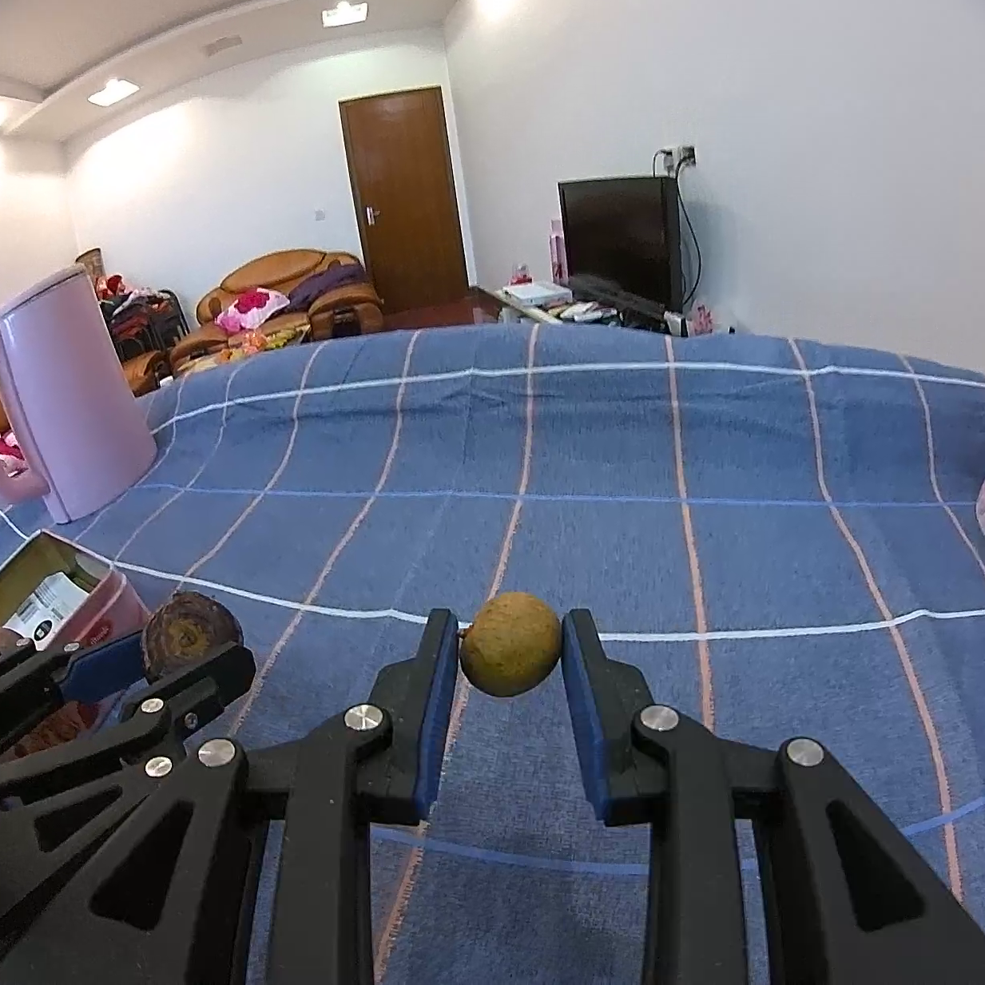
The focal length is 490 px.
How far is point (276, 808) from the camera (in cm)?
6.2
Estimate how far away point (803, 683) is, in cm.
14.8
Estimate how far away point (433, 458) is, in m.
0.301
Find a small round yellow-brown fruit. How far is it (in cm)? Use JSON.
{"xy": [510, 647], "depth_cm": 10.9}
